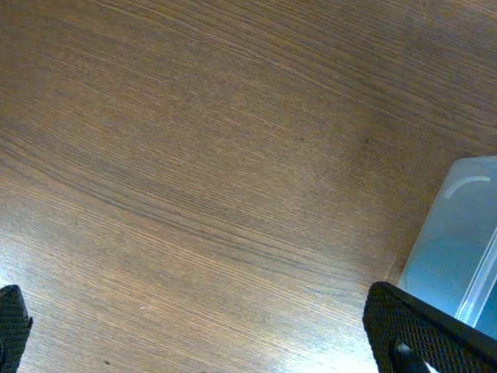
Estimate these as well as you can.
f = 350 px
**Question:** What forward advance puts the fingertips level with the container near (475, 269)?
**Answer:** Counting only the direction the gripper points, the container near (475, 269) is ahead of the jaw tips by 3.7 in.

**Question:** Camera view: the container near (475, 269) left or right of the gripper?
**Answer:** To reach the container near (475, 269), the hand has to go right.

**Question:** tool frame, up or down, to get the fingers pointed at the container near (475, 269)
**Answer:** In the gripper's own frame, the vertical direction toward the container near (475, 269) is down.

